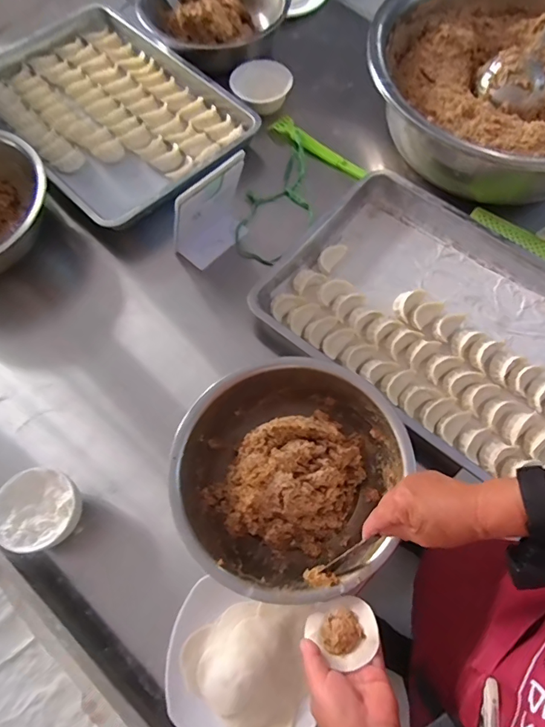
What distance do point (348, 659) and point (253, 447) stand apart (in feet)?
0.806

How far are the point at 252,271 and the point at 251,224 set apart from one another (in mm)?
87

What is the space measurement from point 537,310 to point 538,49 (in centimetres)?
44.2

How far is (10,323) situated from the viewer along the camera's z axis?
0.814 metres

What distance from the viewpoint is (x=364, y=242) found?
724 mm

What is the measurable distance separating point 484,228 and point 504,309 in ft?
0.435

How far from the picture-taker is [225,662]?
467 mm

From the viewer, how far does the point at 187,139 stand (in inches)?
33.11

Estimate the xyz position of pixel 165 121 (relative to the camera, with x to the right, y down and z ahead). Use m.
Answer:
(-0.193, -0.444, 0.869)

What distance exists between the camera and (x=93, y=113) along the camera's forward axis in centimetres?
88.8

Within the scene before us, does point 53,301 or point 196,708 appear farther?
point 53,301

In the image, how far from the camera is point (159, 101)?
0.900 metres

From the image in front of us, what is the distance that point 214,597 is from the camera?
1.664 feet

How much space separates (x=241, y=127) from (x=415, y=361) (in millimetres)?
537

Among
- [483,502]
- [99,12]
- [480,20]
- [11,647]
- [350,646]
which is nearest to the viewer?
[483,502]

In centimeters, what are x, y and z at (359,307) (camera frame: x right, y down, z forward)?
(13.6, -8.4, 68.1)

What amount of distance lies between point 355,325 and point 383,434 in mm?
191

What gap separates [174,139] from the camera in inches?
33.53

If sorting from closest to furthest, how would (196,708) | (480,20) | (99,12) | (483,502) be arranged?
(483,502) → (196,708) → (480,20) → (99,12)

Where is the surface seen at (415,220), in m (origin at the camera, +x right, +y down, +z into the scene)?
(0.239, -0.234, 0.731)

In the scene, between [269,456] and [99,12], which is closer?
[269,456]

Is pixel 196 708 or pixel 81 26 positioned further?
pixel 81 26

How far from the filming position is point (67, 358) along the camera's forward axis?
2.895ft
